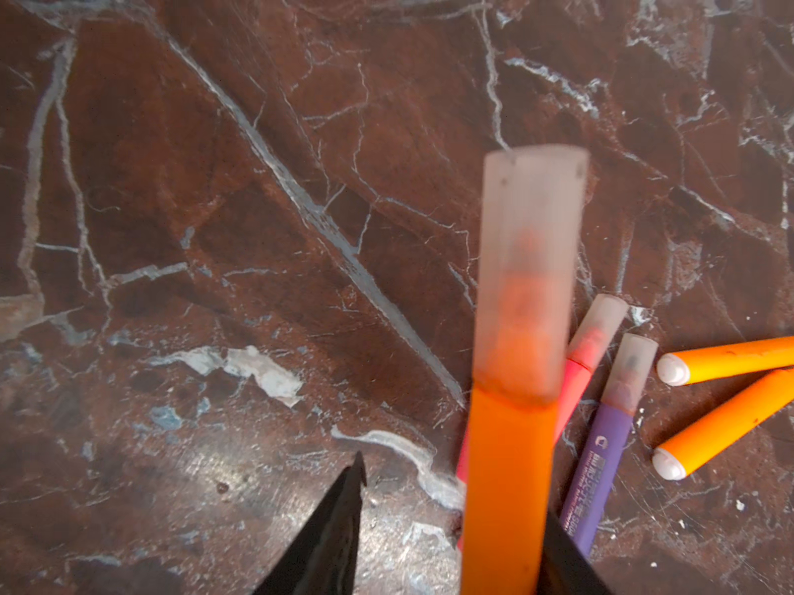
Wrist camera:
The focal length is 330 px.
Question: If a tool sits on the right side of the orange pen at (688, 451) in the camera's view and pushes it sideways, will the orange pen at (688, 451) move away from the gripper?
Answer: no

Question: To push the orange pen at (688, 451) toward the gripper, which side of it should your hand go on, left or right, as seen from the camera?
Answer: right

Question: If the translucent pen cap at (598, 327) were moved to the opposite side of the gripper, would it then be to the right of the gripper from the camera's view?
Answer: no

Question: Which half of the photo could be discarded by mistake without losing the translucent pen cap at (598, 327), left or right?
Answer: left

